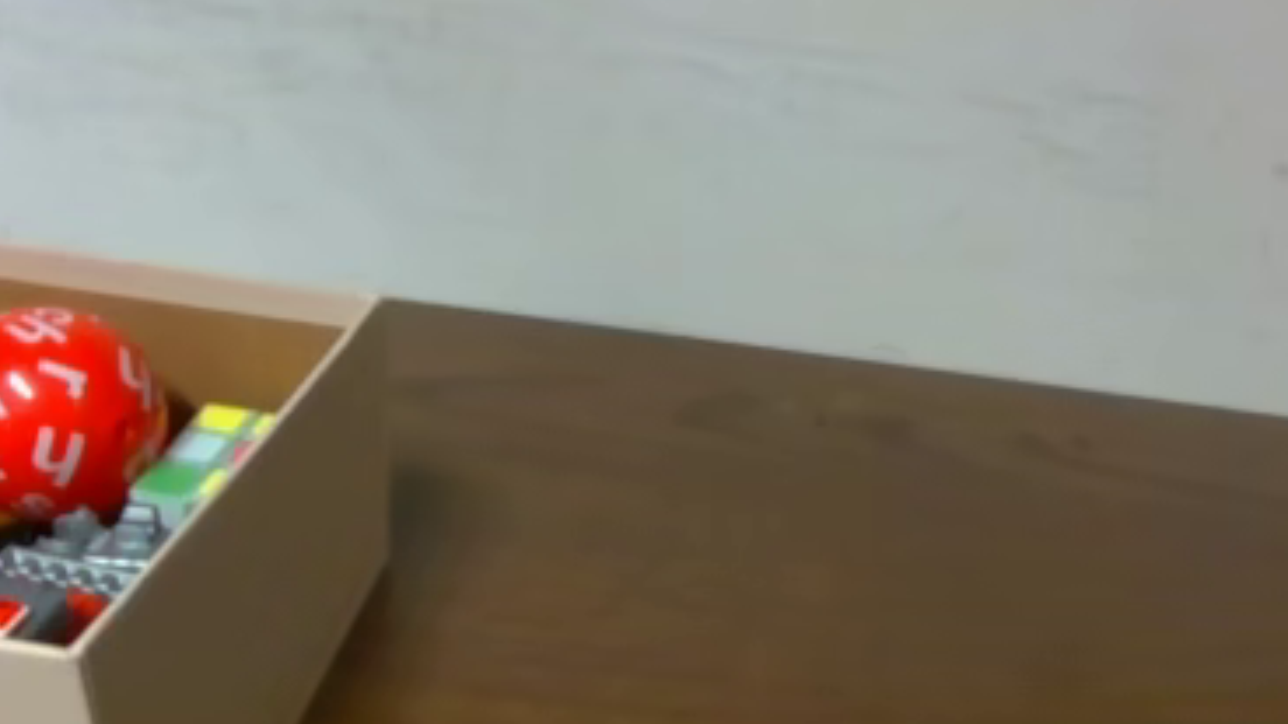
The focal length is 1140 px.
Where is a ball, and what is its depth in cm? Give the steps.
Position in the image: (47, 407)
Opposite edges: (47, 309), (47, 519)
Apparent size = 519 - 309 = 210 px
Actual size ≈ 6.0 cm
Distance from the camera = focal length · actual size / apparent size = 1140 · 6.0 / 210 = 32.6 cm
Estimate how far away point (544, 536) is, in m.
0.443
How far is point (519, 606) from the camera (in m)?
0.402
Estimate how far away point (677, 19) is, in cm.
53.6
